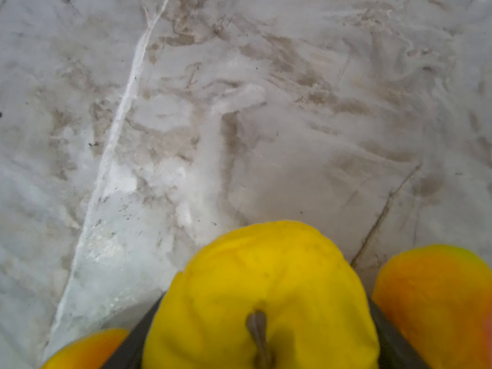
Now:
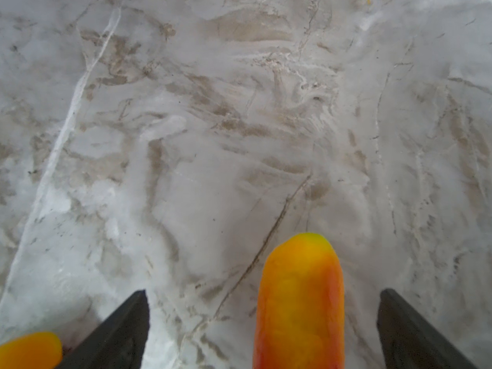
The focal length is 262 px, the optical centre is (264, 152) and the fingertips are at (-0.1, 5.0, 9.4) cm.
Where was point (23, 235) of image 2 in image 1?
[87, 216]
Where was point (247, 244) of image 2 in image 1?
[342, 244]
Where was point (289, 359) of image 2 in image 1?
out of view
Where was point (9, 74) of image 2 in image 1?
[63, 30]
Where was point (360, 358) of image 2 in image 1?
out of view
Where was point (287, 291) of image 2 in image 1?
[434, 324]
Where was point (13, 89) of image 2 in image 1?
[68, 47]
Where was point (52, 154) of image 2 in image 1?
[114, 125]
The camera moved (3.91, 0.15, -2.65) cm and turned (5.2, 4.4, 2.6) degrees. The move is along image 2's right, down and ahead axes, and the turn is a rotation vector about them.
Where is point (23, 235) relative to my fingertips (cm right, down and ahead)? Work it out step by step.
In image 1: (87, 216)
Lens distortion: small
With the camera's turn undone = (87, 216) rotated by (-5.2, -4.4, -2.6) degrees = (54, 256)
Shift in x = 54 - 23 = 31 px
Pixels from centre = 54 - 264 = -210 px
Depth = (focal length * move right - pixels from centre * move ahead) / shift = (262 * 3.91 - (-210) * (-2.65)) / 31 = (1024.42 - 556.5) / 31 = 467.92 / 31 = 15.1 cm
Right of the camera: about -13.9 cm
Down from the camera: about 4.5 cm
Offset = (right, down, depth) - fingertips = (-13.9, 4.5, 15.1) - (-0.1, 5.0, 9.4) = (-13.8, -0.5, 5.7) cm
Between the fingers? no
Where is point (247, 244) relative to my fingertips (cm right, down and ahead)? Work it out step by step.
In image 1: (342, 244)
Lens distortion: small
With the camera's turn undone = (342, 244) rotated by (-5.2, -4.4, -2.6) degrees = (328, 266)
Shift in x = 328 - 247 = 81 px
Pixels from centre = 328 - 264 = 64 px
Depth = (focal length * move right - pixels from centre * move ahead) / shift = (262 * 3.91 - 64 * (-2.65)) / 81 = (1024.42 - (-169.6)) / 81 = 1194.02 / 81 = 14.7 cm
Right of the camera: about -1.0 cm
Down from the camera: about 4.8 cm
Offset = (right, down, depth) - fingertips = (-1.0, 4.8, 14.7) - (-0.1, 5.0, 9.4) = (-0.9, -0.2, 5.3) cm
Between the fingers? no
